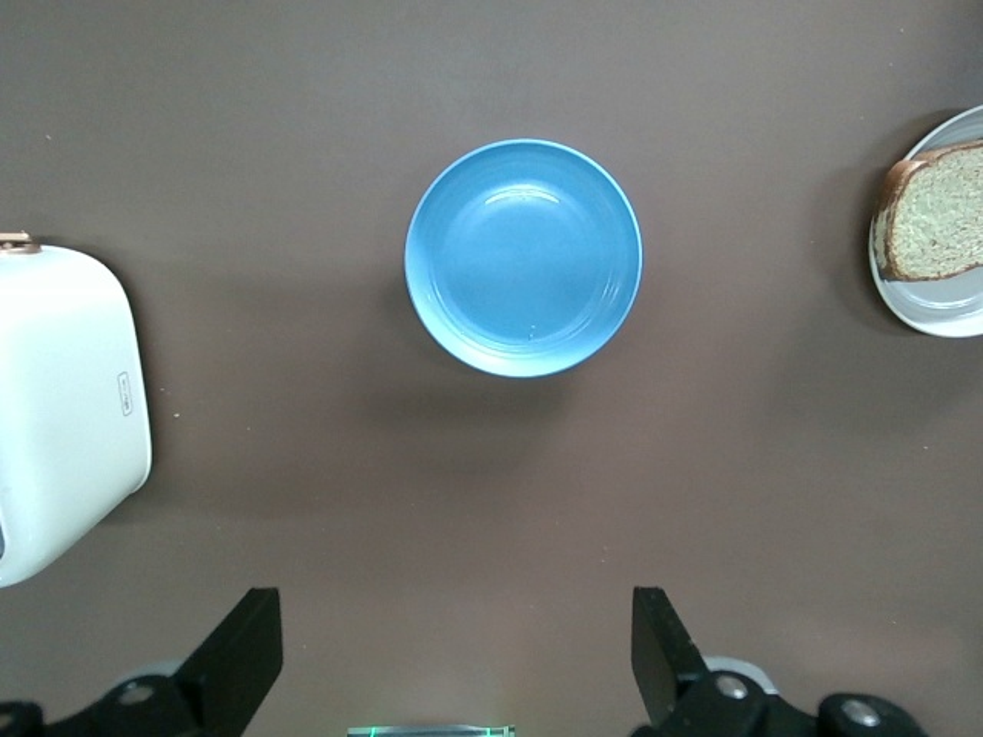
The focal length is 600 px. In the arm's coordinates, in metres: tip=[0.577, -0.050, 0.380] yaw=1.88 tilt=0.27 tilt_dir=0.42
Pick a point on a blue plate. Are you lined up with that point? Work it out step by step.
Blue plate: pixel (524, 241)
Spot straight below the gripper: (470, 295)
Error right in the image ≈ 0.048 m
Error up in the image ≈ 0.046 m
Image right, in the arm's axes = (cos(yaw), sin(yaw)) = (cos(1.88), sin(1.88)) = (-0.304, 0.953)
Image up, in the arm's axes = (-sin(yaw), cos(yaw)) = (-0.953, -0.304)
Move = error right × image right + error up × image up = 0.048 × (-0.304, 0.953) + 0.046 × (-0.953, -0.304) = (-0.058, 0.032) m
New position = tip + move = (0.577, -0.050) + (-0.058, 0.032) = (0.519, -0.018) m
Length of the move = √((-0.058)² + 0.032²) = 0.066 m
Lined up (within 0.02 m)? 0.066 ≥ 0.02, so no
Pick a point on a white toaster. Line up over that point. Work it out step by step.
White toaster: pixel (72, 398)
Spot straight below the gripper: (470, 295)
Error right in the image ≈ -0.292 m
Error up in the image ≈ -0.043 m
Image right, in the arm's axes = (cos(yaw), sin(yaw)) = (cos(1.88), sin(1.88)) = (-0.304, 0.953)
Image up, in the arm's axes = (-sin(yaw), cos(yaw)) = (-0.953, -0.304)
Move = error right × image right + error up × image up = -0.292 × (-0.304, 0.953) + (-0.043) × (-0.953, -0.304) = (0.130, -0.265) m
New position = tip + move = (0.577, -0.050) + (0.130, -0.265) = (0.707, -0.315) m
Length of the move = √(0.130² + (-0.265)²) = 0.295 m
Lined up to begin with (within 0.02 m)? 0.295 ≥ 0.02, so no
